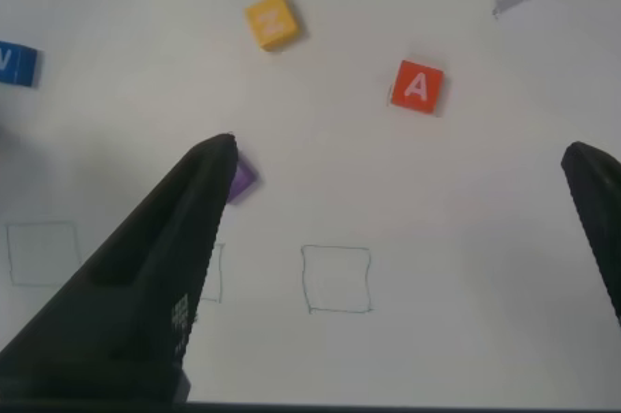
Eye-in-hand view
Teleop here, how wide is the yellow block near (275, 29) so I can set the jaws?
3.0 centimeters
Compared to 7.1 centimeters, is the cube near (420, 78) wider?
No
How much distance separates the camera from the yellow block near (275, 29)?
31.0 centimeters
